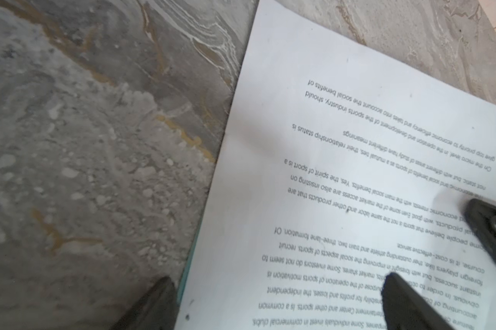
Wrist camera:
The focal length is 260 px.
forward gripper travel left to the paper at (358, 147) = 3 inches
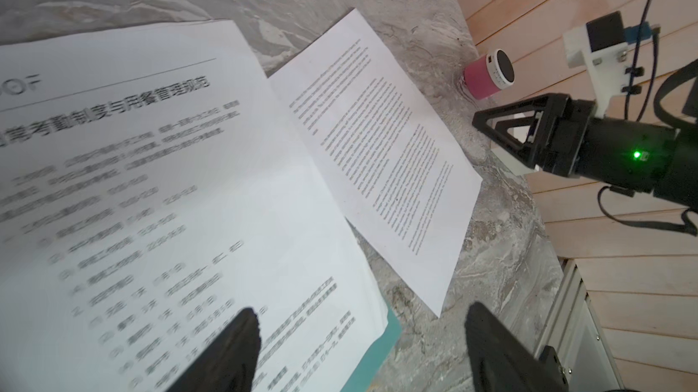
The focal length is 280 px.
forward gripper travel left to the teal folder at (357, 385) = 3 inches
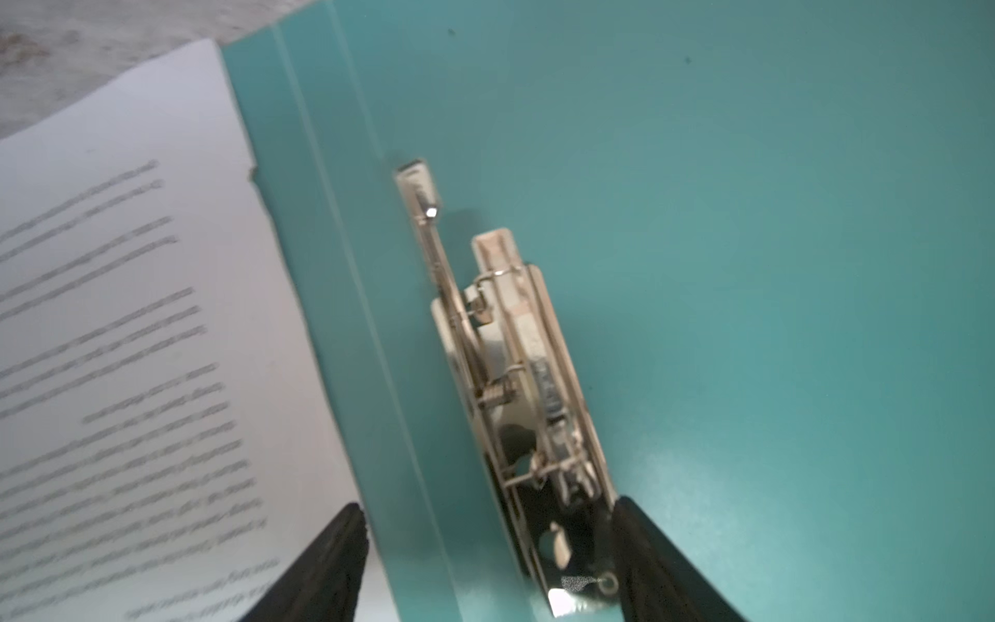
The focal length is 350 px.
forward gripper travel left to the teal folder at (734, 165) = 2 inches
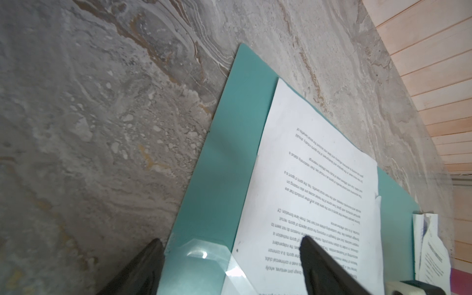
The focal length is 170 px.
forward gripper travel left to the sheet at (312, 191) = 3 inches
